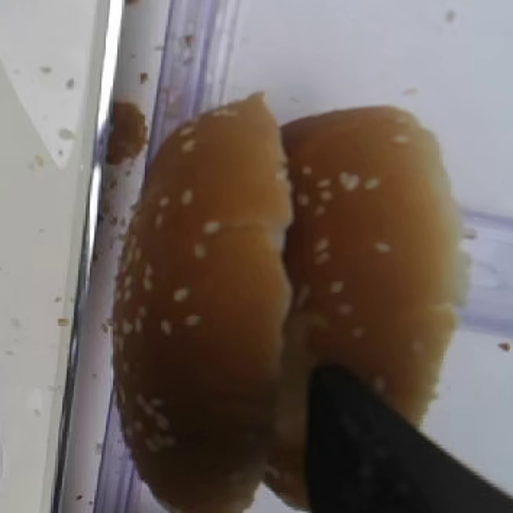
How far must I push the gripper forward so the fingertips line up with the bun at pixel (202,297), in cm? Digits only.
0.7
you need to point at the bun at pixel (202,297) - up or down in your camera picture?
up
Sideways move to line up with the bun at pixel (202,297), please. (in cm)
0.9 right
